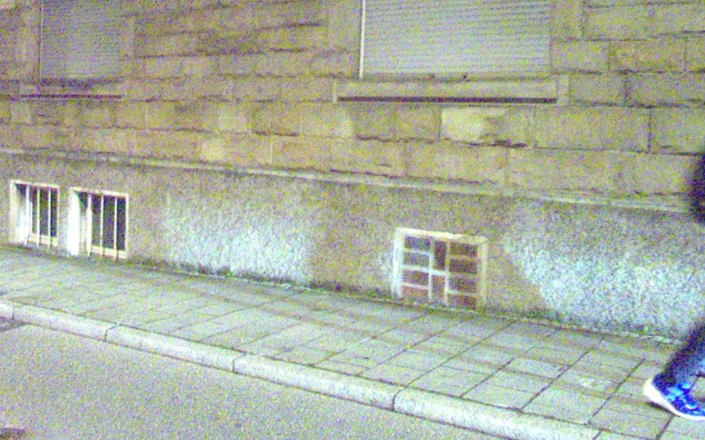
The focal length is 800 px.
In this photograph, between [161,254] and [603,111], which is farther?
[161,254]

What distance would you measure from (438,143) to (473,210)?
59 centimetres

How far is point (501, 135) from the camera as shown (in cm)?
642

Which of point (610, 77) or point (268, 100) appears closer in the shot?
point (610, 77)

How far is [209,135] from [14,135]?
324 centimetres

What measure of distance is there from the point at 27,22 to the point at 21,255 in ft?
9.25

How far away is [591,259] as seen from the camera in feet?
20.2

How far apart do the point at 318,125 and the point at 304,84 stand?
15.6 inches

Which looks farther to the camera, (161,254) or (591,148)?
(161,254)

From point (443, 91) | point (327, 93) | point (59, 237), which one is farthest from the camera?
point (59, 237)

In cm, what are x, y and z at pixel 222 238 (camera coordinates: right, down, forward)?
(-127, 19, 781)

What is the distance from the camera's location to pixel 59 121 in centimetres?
902

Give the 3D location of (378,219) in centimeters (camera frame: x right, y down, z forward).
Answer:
(20, -1, 695)

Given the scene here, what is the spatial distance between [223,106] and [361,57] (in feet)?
5.05

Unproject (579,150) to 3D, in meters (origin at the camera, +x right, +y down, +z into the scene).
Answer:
(1.59, -0.50, 6.12)

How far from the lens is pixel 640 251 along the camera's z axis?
5991mm

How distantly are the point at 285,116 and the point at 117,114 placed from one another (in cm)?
226

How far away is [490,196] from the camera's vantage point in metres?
6.46

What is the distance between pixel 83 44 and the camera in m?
9.06

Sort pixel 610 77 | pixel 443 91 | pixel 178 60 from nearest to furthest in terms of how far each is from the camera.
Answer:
pixel 610 77
pixel 443 91
pixel 178 60

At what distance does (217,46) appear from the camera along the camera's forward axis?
7722 mm

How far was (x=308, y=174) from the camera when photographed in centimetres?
726

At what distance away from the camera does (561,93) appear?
6.16m
